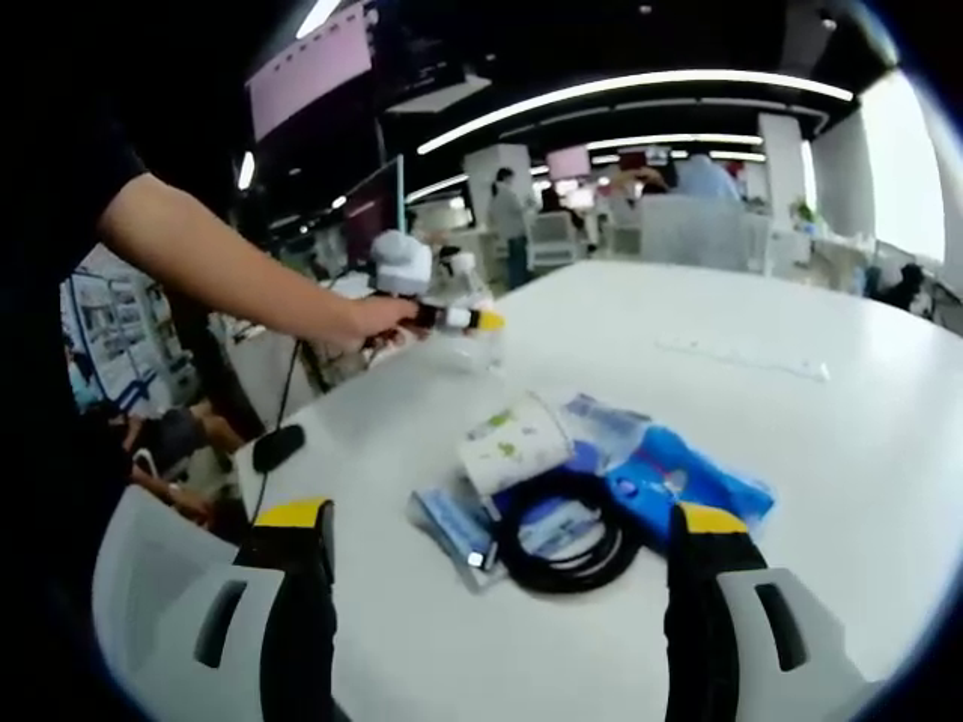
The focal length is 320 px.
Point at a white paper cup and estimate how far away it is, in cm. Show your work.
Pixel: (522, 442)
Endpoints: (468, 478), (559, 419)
Size in pixels = sqrt((559 - 468)**2 + (478 - 419)**2) = 108 px
Physical size ~ 8.3 cm
Depth = focal length * physical size / size in pixels = 320 * 8.3 / 108 = 24.6 cm
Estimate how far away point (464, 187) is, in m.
5.022
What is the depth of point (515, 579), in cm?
19.4
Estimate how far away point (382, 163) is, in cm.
62.8
